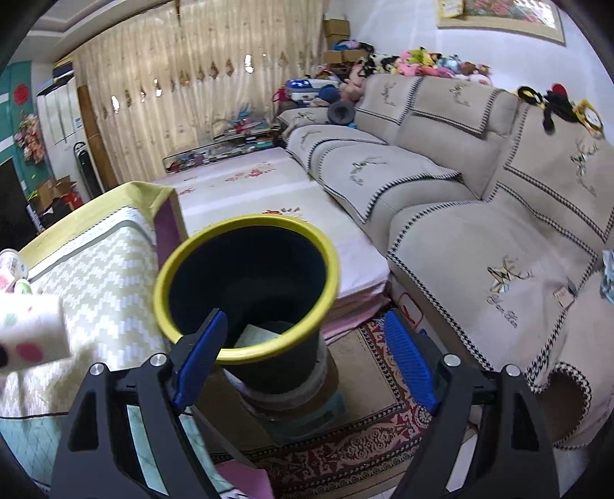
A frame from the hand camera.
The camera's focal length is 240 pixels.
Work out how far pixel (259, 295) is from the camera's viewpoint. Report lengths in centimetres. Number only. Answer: 43.9
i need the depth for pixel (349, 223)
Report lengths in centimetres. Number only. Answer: 117.8
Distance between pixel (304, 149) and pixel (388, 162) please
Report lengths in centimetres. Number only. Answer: 78.1
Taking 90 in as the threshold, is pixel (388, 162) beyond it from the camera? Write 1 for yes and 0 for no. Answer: 0
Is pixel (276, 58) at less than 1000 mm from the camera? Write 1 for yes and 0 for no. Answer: 0
